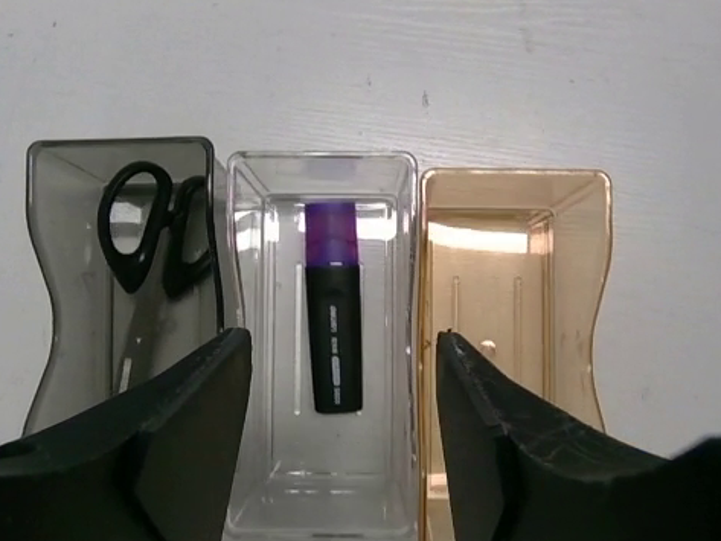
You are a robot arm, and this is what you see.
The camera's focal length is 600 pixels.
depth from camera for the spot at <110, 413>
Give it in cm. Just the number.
9.1

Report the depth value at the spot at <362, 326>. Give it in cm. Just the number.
31.0

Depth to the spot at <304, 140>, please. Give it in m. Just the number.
0.320

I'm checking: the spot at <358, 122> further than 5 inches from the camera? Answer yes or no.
yes

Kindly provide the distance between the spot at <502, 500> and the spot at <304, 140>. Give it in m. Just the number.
0.268

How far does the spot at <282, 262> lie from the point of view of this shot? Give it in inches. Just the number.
12.4

